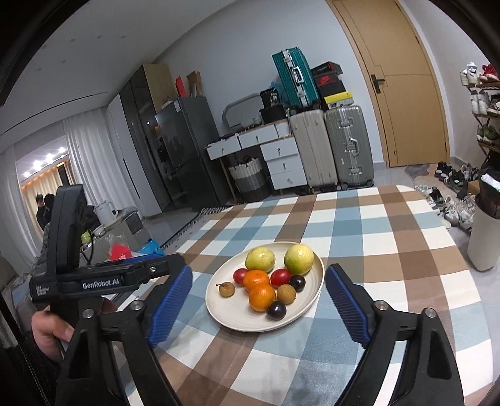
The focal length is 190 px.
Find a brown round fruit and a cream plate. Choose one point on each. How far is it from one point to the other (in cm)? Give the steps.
Brown round fruit: pixel (285, 294), depth ≈ 25.1 cm
Cream plate: pixel (233, 312), depth ≈ 27.4 cm
Difference across the image ≈ 8.8 cm
Depth difference = 27.4 − 25.1 = 2.3 cm
Distance = √(difference across the image² + depth difference²) = √(8.8² + 2.3²) = 9.1 cm
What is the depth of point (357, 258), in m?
0.29
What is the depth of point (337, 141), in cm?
145.3
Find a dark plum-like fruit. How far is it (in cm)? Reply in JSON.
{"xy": [277, 310], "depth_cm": 23.3}
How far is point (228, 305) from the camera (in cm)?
28.8
